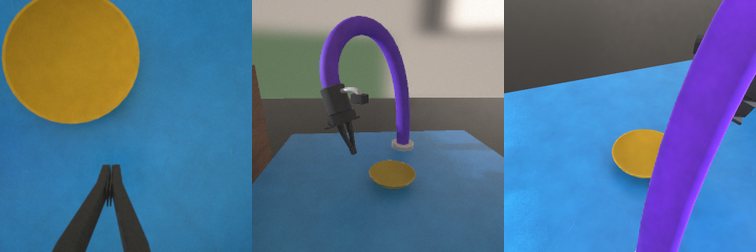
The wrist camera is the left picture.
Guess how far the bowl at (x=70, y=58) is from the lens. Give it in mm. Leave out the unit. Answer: 229
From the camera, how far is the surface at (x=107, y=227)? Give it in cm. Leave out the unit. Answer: 22.7
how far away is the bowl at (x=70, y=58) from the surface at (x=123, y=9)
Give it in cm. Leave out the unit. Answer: 8.5
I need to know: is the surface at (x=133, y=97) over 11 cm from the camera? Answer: yes
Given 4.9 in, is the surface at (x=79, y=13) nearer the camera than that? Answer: no
